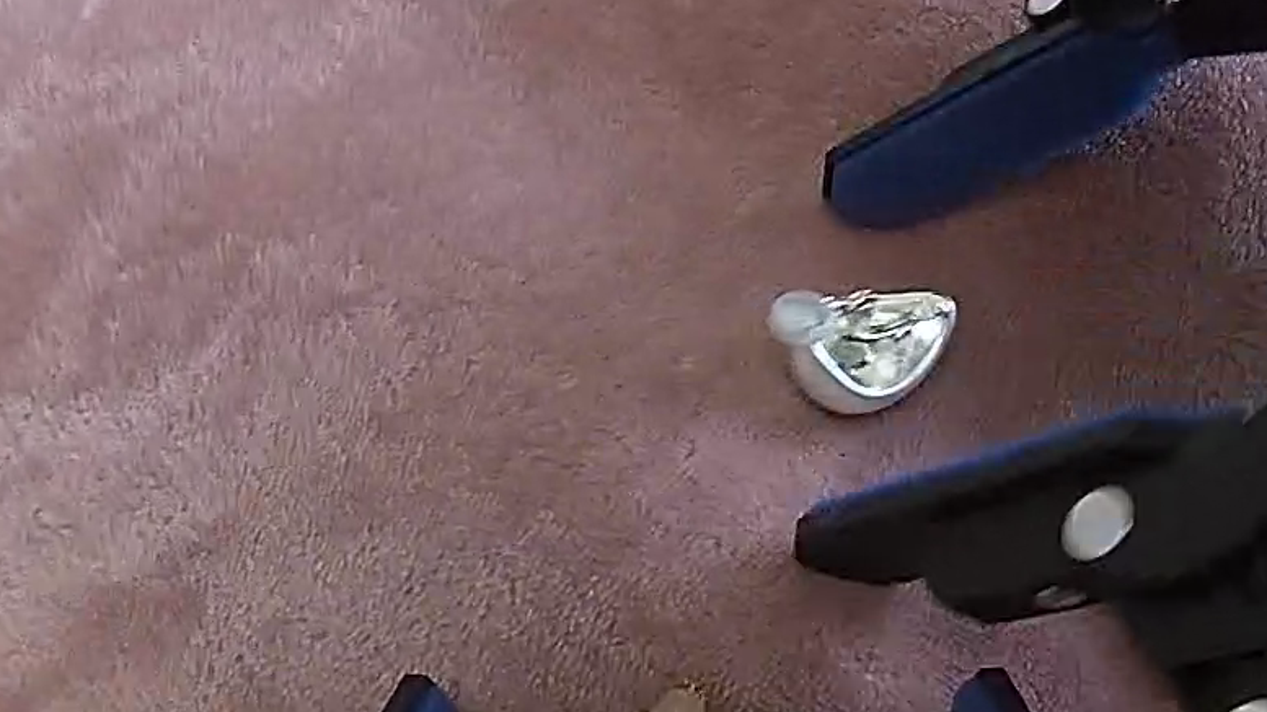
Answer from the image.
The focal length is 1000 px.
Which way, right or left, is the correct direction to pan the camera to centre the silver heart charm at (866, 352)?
right
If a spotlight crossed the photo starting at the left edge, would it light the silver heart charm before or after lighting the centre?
after
